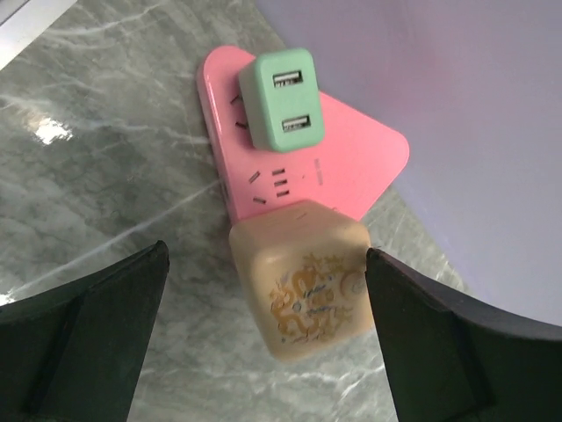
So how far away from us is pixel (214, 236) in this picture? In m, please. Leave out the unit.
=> 0.217
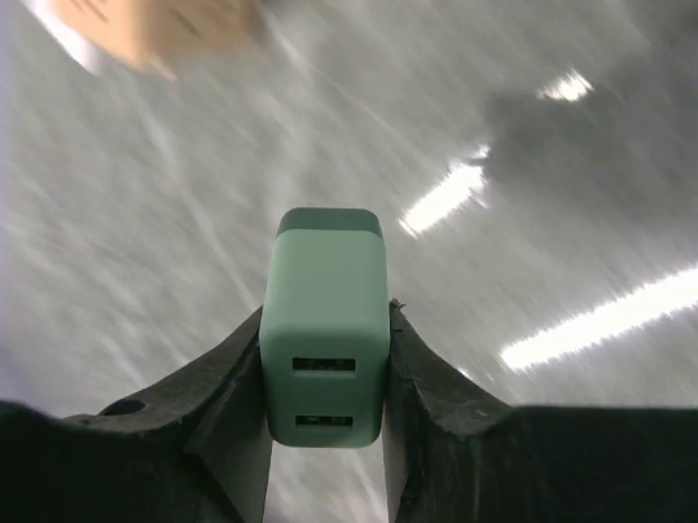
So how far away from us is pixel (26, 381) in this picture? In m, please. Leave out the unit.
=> 0.802
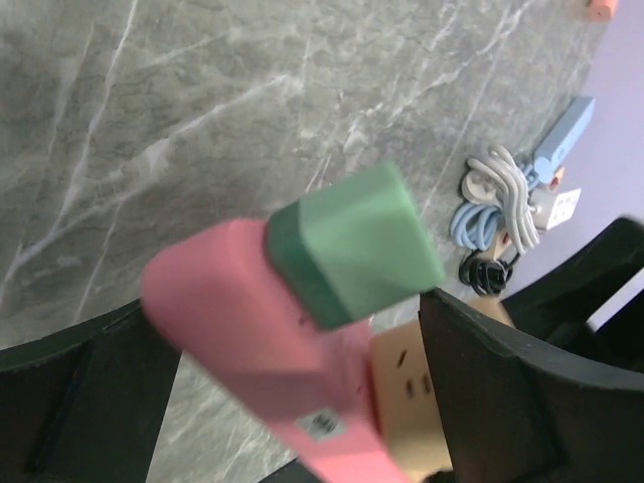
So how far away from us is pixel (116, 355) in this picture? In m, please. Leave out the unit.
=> 0.095
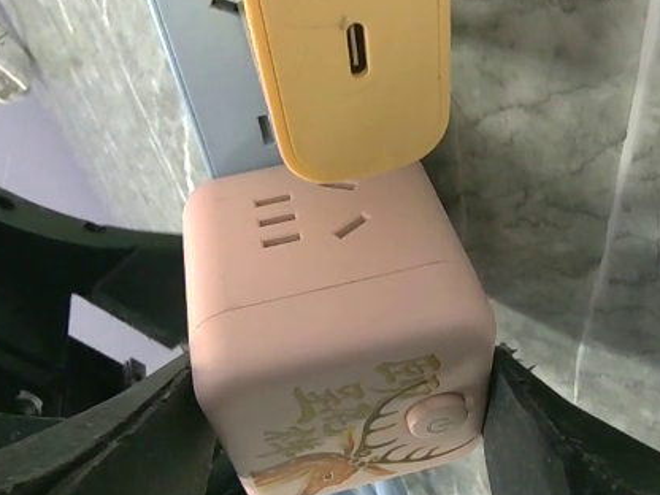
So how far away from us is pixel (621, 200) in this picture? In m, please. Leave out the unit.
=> 0.115
